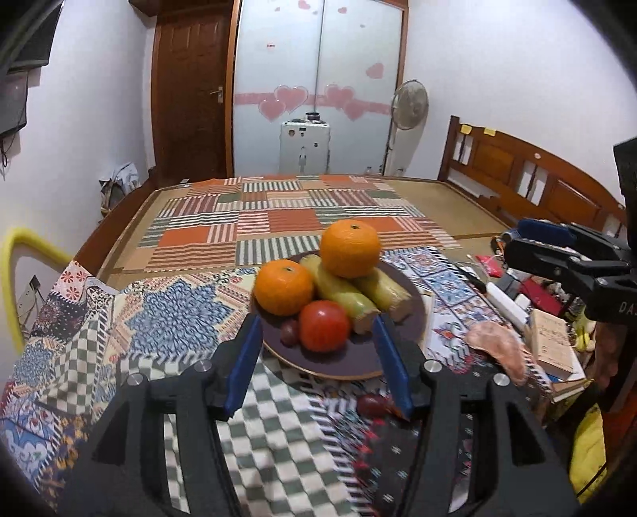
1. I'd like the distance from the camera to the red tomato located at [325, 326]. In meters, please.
0.203
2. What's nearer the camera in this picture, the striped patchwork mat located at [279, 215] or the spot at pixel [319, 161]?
striped patchwork mat located at [279, 215]
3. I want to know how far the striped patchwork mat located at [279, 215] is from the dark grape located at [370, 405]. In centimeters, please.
79.8
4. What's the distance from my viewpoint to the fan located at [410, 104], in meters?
1.485
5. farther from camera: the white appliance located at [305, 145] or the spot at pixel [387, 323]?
white appliance located at [305, 145]
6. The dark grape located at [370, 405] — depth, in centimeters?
17.3
